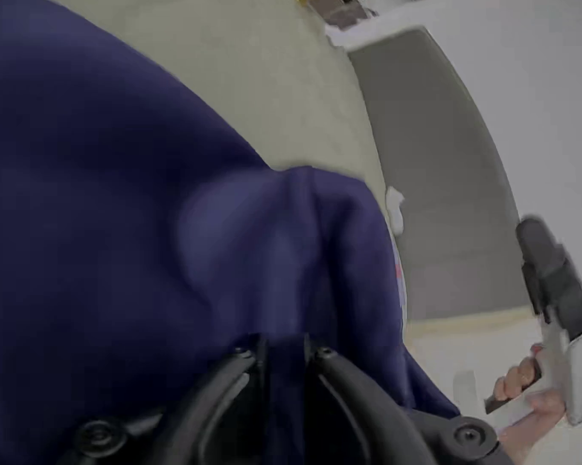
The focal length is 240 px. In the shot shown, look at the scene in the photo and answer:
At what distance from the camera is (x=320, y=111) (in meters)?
0.36

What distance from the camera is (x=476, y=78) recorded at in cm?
63.8

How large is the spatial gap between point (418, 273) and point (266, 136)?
0.57m

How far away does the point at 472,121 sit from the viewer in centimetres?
55.5

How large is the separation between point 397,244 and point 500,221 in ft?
1.01

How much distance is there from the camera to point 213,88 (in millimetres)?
173

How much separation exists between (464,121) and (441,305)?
55.5 cm

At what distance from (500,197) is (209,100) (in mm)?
711

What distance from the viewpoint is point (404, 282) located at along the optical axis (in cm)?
61.6

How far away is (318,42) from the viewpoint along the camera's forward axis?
0.50 m

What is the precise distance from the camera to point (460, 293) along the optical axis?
52.7 centimetres

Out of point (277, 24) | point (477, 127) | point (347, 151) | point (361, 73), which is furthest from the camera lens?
point (361, 73)

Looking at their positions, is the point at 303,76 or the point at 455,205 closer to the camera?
the point at 303,76

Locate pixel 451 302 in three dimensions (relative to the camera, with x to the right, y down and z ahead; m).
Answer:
(0.426, 0.184, 0.538)

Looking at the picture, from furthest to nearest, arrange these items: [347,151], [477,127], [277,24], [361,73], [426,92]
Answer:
[361,73] → [426,92] → [477,127] → [347,151] → [277,24]

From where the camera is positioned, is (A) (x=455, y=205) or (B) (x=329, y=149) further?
(A) (x=455, y=205)

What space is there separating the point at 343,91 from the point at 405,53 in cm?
49.4

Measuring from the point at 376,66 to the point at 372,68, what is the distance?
0.02 metres

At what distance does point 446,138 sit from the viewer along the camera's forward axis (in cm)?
60.1

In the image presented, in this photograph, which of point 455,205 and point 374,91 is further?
point 374,91

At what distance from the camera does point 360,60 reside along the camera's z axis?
0.83 metres

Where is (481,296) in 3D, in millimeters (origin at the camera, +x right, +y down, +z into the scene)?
(498, 163, 491)

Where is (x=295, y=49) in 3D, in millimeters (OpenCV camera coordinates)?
(8, -321, 347)
